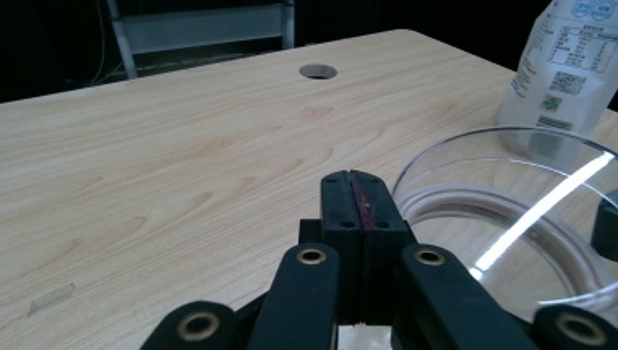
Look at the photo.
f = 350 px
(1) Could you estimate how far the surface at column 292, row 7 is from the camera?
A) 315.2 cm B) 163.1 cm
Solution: B
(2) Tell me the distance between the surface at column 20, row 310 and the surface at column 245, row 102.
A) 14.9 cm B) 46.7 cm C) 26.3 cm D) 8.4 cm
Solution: C
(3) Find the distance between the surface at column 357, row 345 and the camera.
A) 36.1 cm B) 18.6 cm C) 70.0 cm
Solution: B
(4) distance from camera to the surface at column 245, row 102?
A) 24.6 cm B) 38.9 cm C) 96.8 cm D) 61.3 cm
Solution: B
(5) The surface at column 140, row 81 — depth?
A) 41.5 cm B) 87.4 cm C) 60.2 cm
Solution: A
